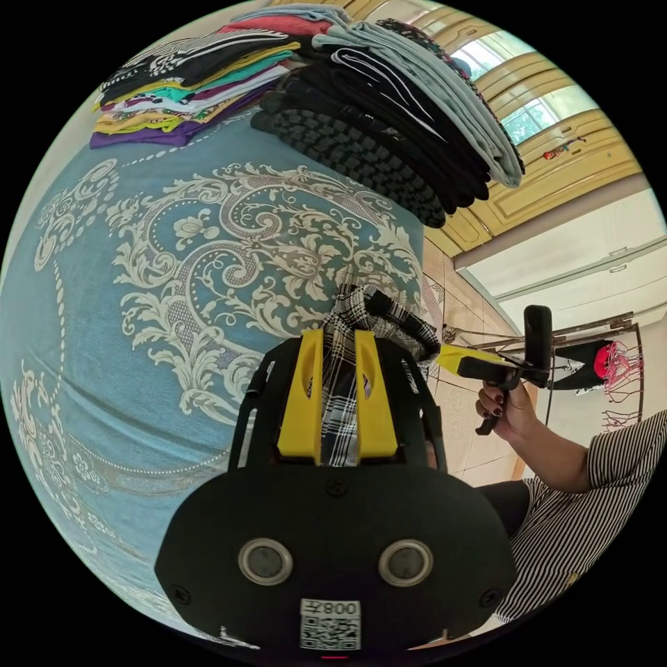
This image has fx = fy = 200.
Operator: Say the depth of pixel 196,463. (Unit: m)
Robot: about 0.154 metres
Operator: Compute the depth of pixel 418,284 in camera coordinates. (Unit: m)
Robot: about 0.321 metres
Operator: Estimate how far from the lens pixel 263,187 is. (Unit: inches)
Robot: about 9.2 inches
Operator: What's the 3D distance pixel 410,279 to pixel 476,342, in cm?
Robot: about 163.7 centimetres
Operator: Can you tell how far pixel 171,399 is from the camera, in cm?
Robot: about 15.8 centimetres
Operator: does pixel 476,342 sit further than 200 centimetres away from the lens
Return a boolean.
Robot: false
